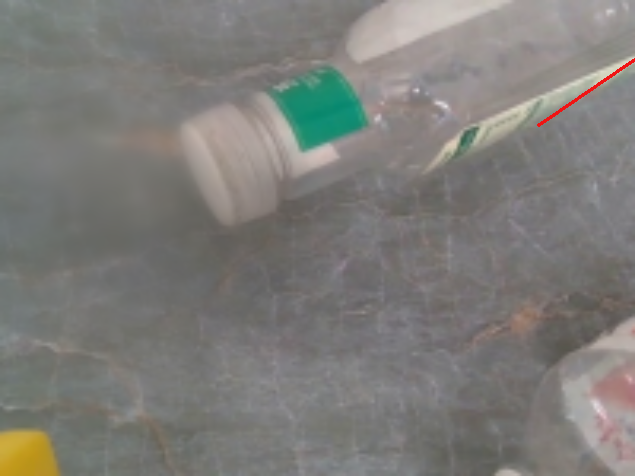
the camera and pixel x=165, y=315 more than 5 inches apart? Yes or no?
yes
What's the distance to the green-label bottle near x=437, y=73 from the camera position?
About 8.4 inches from the camera.
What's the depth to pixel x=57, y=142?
9.1 inches, roughly.
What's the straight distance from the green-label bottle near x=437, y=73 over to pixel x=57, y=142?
Roughly 5.5 inches in a straight line.
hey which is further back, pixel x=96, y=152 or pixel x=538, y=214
Pixel x=538, y=214, I'd say.
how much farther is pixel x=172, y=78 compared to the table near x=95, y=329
Roughly 1.6 inches farther from the camera.
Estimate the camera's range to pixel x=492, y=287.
10.0 inches, roughly.
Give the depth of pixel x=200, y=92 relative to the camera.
About 9.9 inches.
